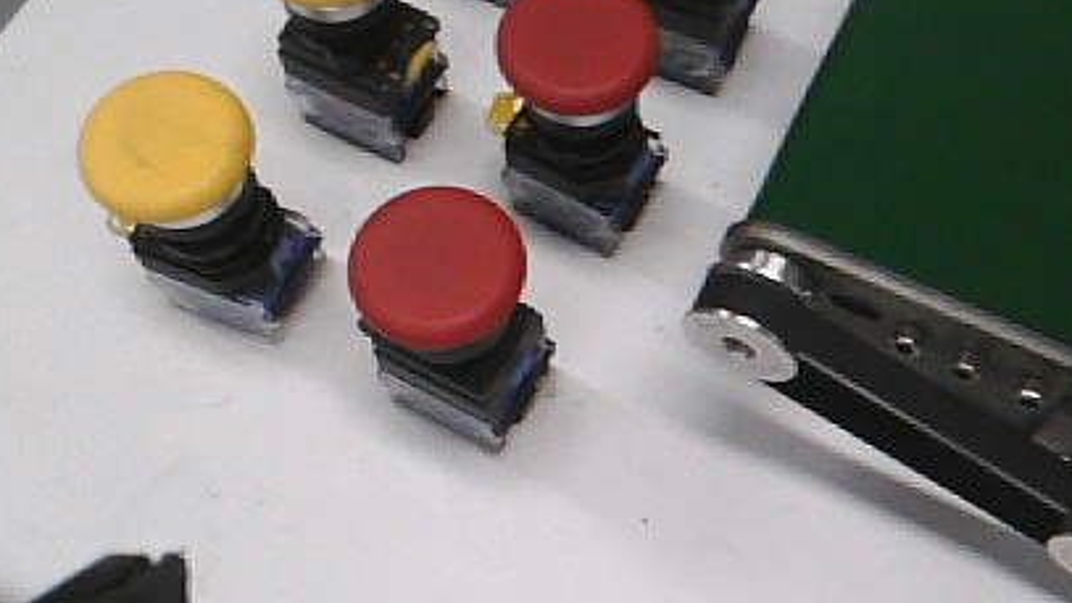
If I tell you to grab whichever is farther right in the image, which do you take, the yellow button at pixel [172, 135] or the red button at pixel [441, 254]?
The red button.

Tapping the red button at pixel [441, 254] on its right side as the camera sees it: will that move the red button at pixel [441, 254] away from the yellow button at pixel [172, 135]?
No.

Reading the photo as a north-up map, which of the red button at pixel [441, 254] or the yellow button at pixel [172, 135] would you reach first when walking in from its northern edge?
The yellow button.

